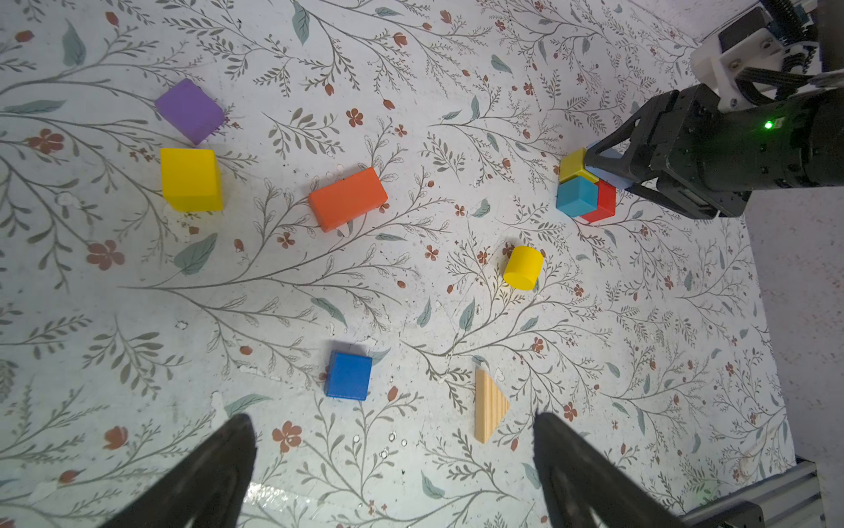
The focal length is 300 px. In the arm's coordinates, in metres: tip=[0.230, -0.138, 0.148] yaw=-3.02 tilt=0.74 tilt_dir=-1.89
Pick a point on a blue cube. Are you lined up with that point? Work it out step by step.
Blue cube: at (348, 375)
Spot straight below the gripper: (329, 371)
Gap right in the image ≈ 0.015 m
Gap up in the image ≈ -0.004 m
Image right, in the arm's axes = (cos(yaw), sin(yaw)) = (cos(-3.02), sin(-3.02)) = (-0.993, -0.121)
Image up, in the arm's axes = (-sin(yaw), cos(yaw)) = (0.121, -0.993)
Move = gap right × image right + gap up × image up = 0.015 × (-0.993, -0.121) + (-0.004) × (0.121, -0.993) = (-0.015, 0.002) m
Goal = tip + move = (0.230, -0.138) + (-0.015, 0.002) = (0.215, -0.136) m
Length of the move = √((-0.015)² + 0.002²) = 0.015 m
Lined up (within 0.02 m)? 0.015 < 0.02, so yes
